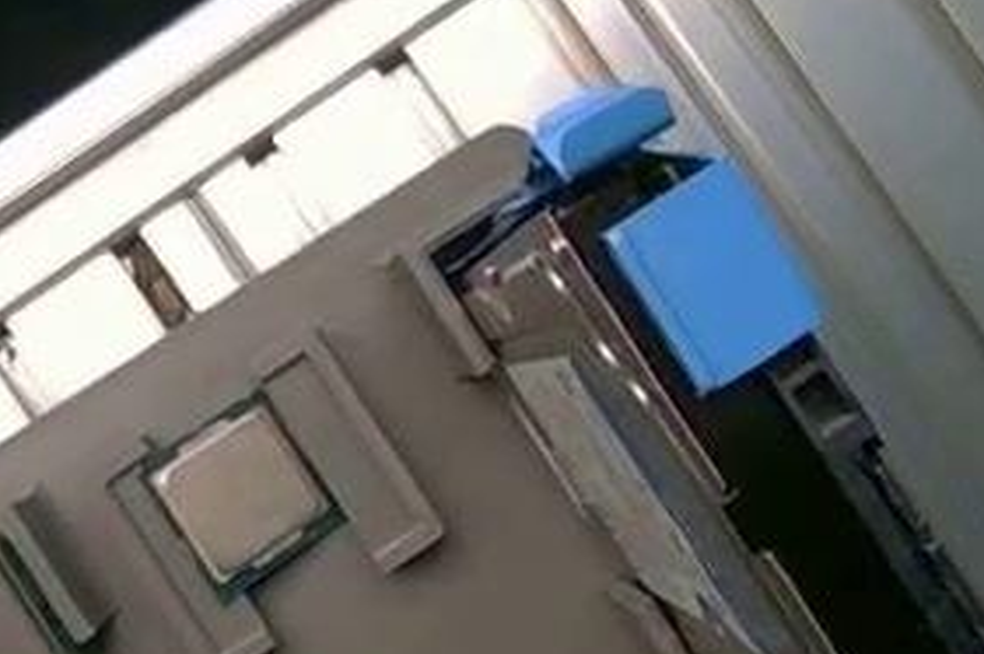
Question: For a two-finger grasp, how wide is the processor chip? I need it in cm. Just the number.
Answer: 3.2

